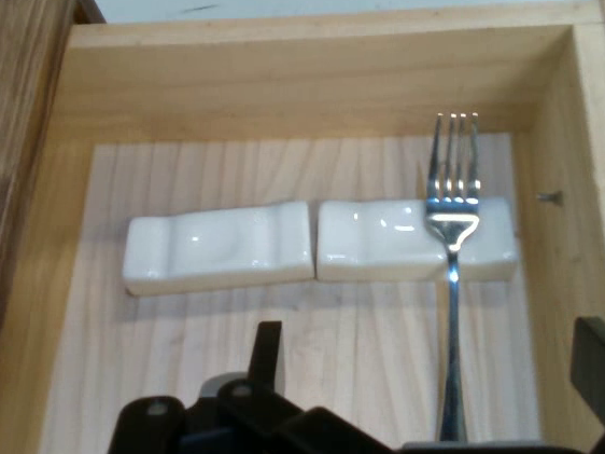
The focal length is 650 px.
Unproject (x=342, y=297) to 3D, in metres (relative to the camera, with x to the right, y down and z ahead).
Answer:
(0.022, 0.039, 0.360)

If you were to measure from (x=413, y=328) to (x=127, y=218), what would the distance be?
182 millimetres

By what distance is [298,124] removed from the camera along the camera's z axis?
0.389 m

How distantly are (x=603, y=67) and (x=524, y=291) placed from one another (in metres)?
0.122

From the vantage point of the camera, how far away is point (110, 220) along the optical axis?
0.396m

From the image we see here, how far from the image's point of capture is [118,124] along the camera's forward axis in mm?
397

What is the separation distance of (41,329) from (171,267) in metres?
0.081

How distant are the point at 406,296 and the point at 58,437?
0.200 metres

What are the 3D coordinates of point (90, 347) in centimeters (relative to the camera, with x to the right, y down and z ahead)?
(-11.7, 6.7, 36.5)

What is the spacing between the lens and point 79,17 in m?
0.348

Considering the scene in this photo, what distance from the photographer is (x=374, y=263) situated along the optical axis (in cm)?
34.7

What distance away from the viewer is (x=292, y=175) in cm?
39.4

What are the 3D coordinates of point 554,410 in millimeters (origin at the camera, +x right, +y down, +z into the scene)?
(122, 88, 316)

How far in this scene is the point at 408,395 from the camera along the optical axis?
33.6 cm

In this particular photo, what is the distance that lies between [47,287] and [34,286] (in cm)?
1.1

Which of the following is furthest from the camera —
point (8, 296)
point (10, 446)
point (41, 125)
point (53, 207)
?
point (53, 207)

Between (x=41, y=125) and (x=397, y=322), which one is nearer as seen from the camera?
(x=41, y=125)

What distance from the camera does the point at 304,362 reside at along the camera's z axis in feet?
1.143

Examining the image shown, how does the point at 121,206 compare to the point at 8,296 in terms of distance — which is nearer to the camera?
the point at 8,296

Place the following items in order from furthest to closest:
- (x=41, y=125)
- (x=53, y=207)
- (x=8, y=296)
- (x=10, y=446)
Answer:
1. (x=53, y=207)
2. (x=10, y=446)
3. (x=41, y=125)
4. (x=8, y=296)

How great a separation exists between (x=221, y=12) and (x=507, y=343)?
0.314m

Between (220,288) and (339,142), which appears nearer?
(220,288)

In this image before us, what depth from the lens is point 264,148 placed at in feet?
1.325
